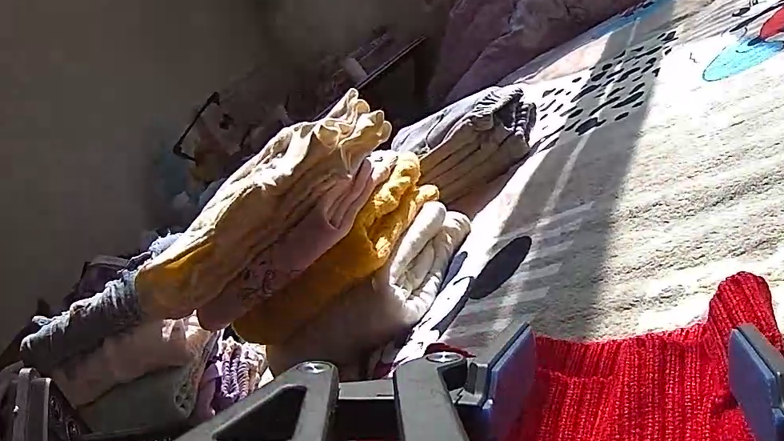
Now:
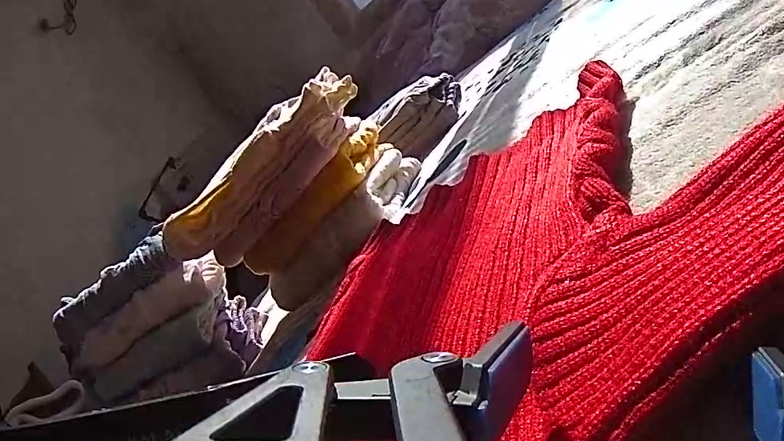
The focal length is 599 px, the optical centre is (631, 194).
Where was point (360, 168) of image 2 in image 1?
[382, 245]
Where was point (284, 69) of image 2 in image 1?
[349, 9]
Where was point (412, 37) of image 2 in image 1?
[492, 1]
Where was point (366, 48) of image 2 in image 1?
[440, 1]
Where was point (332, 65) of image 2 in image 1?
[403, 13]
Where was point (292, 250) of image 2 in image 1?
[290, 331]
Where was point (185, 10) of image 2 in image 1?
out of view
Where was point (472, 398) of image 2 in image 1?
on the gripper
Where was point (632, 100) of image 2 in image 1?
out of view
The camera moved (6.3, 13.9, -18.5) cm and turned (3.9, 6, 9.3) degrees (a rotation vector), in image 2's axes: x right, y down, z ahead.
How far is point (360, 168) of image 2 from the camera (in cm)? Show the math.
In image 1: (382, 245)
Lens distortion: too large to triangulate
Depth ~ 61.8 cm
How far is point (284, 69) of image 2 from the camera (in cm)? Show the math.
In image 1: (349, 9)
Lens distortion: too large to triangulate
Depth ~ 201.3 cm
